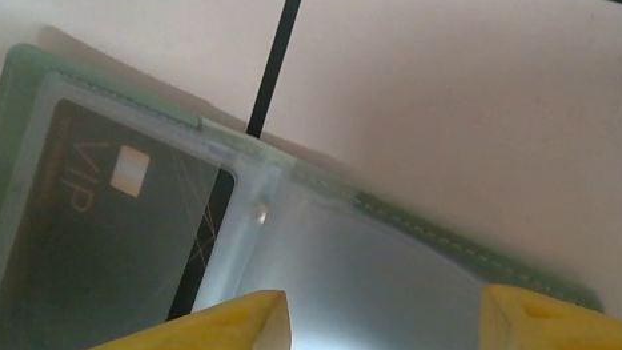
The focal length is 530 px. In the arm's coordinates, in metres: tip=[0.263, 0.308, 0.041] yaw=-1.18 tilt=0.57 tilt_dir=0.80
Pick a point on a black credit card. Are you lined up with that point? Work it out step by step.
Black credit card: at (124, 210)
Spot straight below the gripper: (411, 280)
Offset right in the image: about -0.072 m
Offset up in the image: about 0.016 m
Image right, in the arm's axes = (cos(yaw), sin(yaw)) = (cos(-1.18), sin(-1.18)) = (0.381, -0.925)
Image up, in the arm's axes = (-sin(yaw), cos(yaw)) = (0.925, 0.381)
Move = offset right * image right + offset up * image up = -0.072 * (0.381, -0.925) + 0.016 * (0.925, 0.381) = (-0.013, 0.073) m
Target = tip + move = (0.263, 0.308) + (-0.013, 0.073) = (0.250, 0.381) m
Distance to move = sqrt((-0.013)^2 + 0.073^2) = 0.074 m
Lined up (within 0.02 m)? 0.074 >= 0.02, so no
